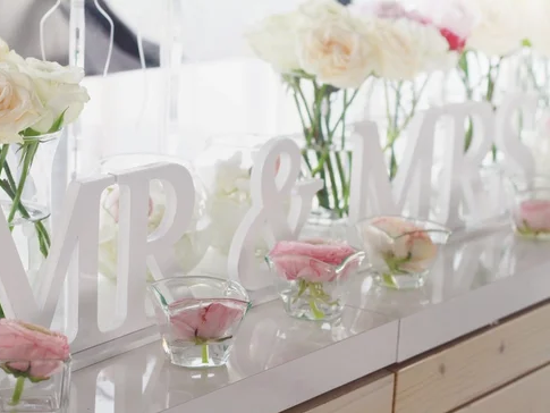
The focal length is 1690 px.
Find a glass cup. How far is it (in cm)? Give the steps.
Location: (199, 318)
Endpoints: (182, 277), (217, 365)
Apparent size = √((217 - 182)² + (365 - 277)²) = 95 px
Real size ≈ 8.0 cm
Distance = focal length × real size / apparent size = 1690 × 8.0 / 95 = 142.3 cm
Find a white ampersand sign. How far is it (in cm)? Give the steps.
Location: (271, 209)
Endpoints: (244, 286), (294, 142)
Apparent size = √((294 - 244)² + (286 - 142)²) = 152 px
Real size ≈ 14.4 cm
Distance = focal length × real size / apparent size = 1690 × 14.4 / 152 = 160.1 cm
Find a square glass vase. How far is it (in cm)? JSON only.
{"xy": [28, 399], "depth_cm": 129.8}
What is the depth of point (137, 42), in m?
1.773
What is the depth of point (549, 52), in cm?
203.9
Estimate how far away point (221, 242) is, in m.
1.644
